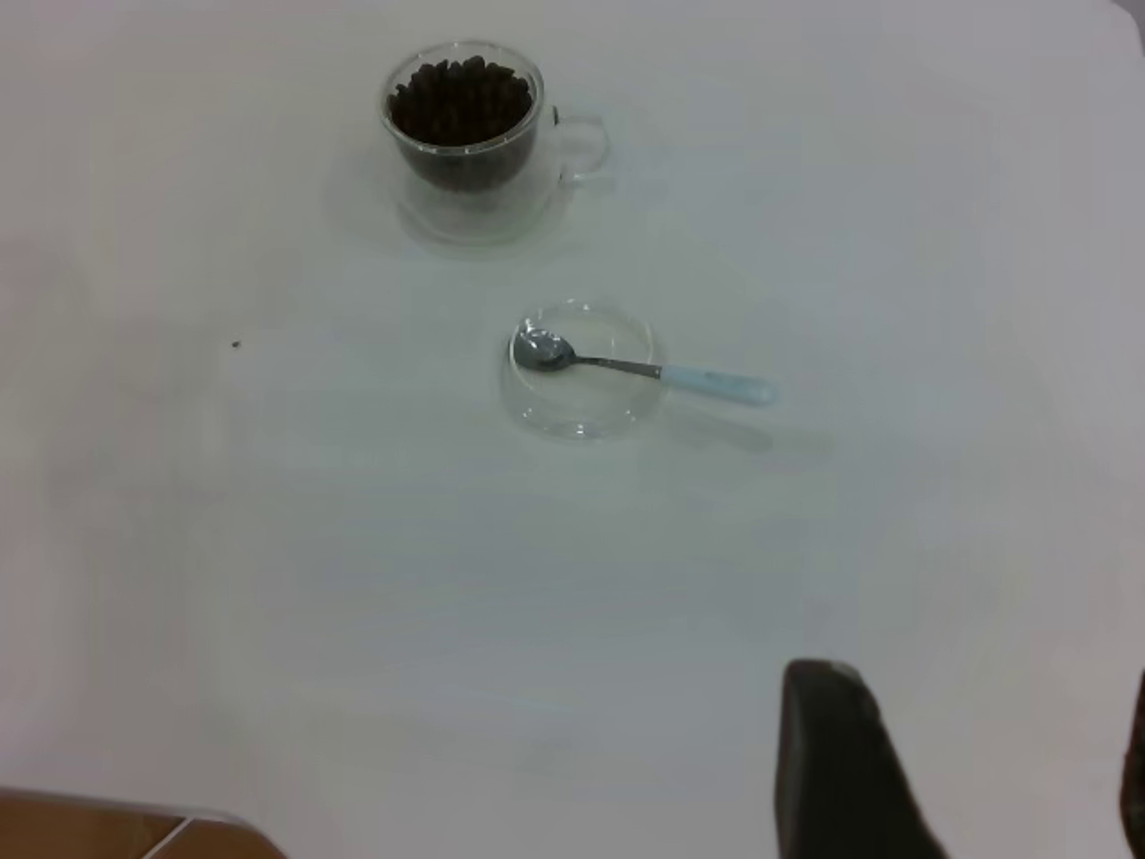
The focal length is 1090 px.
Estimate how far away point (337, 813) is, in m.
0.455
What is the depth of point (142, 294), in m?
0.607
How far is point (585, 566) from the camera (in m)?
0.509
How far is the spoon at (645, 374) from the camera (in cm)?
56.2
